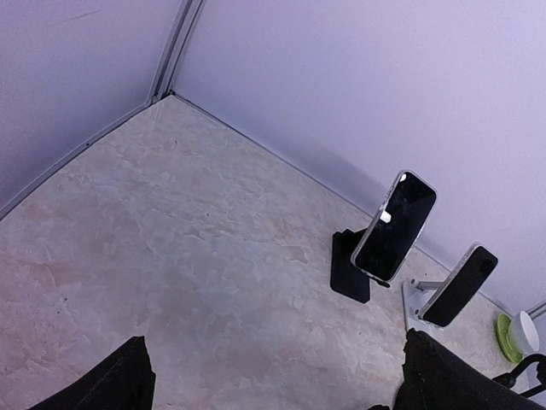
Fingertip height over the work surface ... 8.1 in
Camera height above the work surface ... 11.7 in
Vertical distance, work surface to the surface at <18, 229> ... 0.0 in
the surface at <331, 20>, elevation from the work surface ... 10.3 in
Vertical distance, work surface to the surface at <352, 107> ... 6.0 in
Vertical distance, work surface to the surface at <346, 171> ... 1.4 in
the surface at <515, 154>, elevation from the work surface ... 11.5 in
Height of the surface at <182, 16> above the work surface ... 6.0 in
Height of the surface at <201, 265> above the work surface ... 0.0 in
